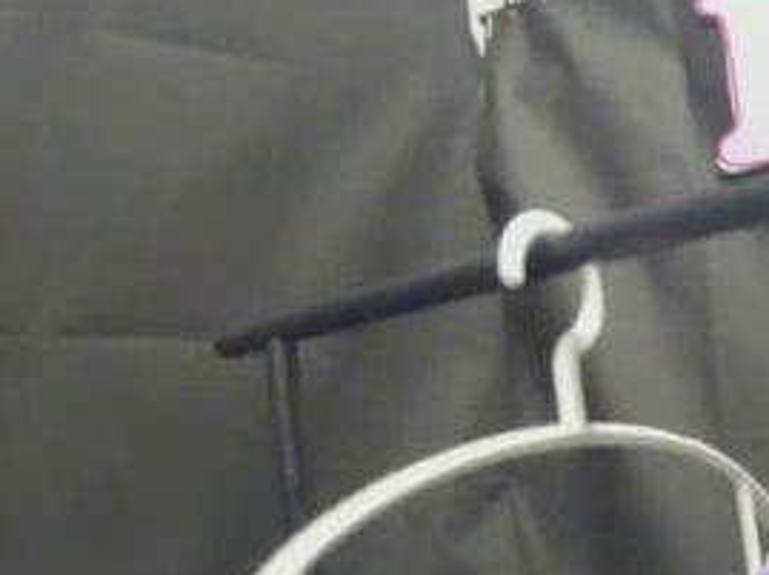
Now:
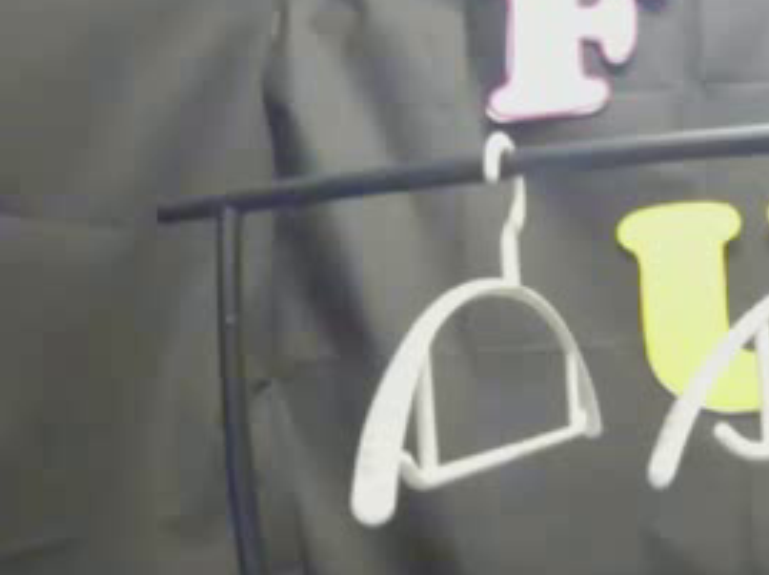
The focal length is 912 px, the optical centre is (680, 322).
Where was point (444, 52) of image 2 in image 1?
[664, 102]
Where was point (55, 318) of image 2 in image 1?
[246, 429]
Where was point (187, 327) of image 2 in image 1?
[409, 428]
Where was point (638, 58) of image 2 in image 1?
out of view
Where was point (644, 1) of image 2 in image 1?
out of view
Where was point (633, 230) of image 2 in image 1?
out of view
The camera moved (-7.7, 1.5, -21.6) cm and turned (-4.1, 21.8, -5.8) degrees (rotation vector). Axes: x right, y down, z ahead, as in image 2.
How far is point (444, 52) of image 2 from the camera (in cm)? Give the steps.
In image 1: (664, 102)
Lens distortion: too large to triangulate
Depth ~ 146.6 cm
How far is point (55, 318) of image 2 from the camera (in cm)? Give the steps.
In image 1: (246, 429)
Lens distortion: too large to triangulate
Depth ~ 95.6 cm
